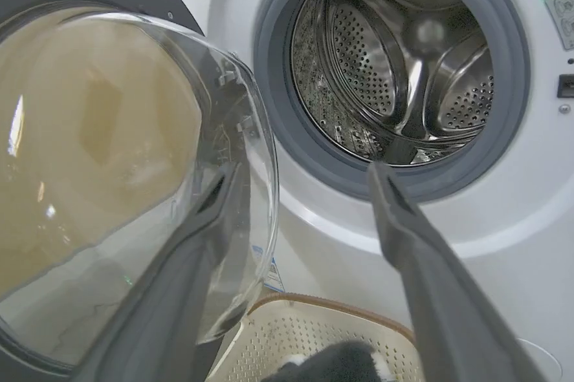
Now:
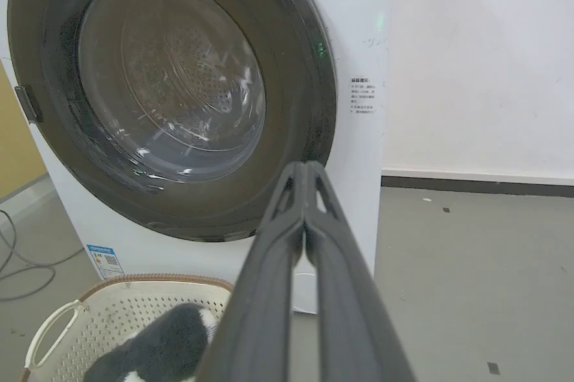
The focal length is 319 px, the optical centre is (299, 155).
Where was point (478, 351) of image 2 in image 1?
out of view
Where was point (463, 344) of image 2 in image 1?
out of view
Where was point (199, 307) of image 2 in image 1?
[372, 350]
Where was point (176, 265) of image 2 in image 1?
[339, 289]
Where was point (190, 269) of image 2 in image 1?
[354, 296]
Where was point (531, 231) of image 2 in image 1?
out of view
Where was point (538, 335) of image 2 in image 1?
out of view
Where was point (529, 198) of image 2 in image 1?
out of view
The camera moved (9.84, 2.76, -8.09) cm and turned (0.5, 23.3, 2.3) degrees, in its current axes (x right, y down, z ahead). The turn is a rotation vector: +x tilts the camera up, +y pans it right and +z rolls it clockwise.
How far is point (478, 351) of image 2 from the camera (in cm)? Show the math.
In image 1: out of view, so can't triangulate
Depth ≈ 58.6 cm
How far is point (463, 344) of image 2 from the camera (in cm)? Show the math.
In image 1: out of view, so can't triangulate
Depth ≈ 60.1 cm
